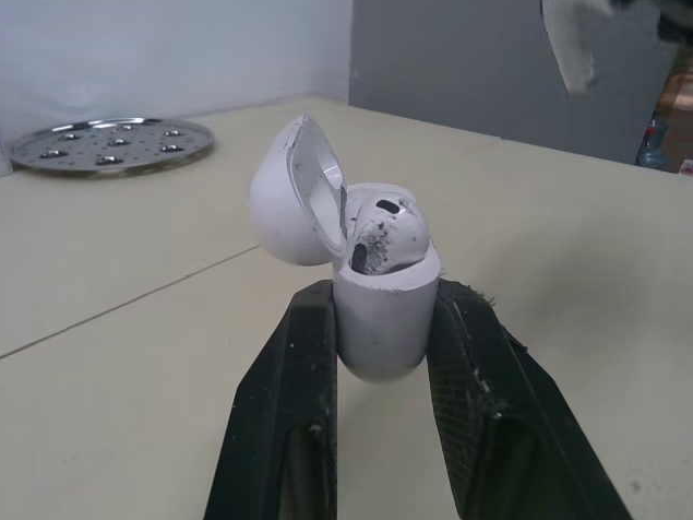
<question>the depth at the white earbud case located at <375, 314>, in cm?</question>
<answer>7.4 centimetres or so.</answer>
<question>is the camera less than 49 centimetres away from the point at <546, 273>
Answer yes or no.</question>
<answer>yes</answer>
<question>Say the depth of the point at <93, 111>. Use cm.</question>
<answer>50.6 centimetres, roughly.</answer>
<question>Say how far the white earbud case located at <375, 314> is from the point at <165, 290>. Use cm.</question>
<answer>Close to 18.6 centimetres.</answer>
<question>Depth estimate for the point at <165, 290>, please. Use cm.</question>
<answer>It's roughly 22.9 centimetres from the lens.</answer>
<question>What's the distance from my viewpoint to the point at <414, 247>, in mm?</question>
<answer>The point at <414, 247> sits about 75 millimetres away.</answer>
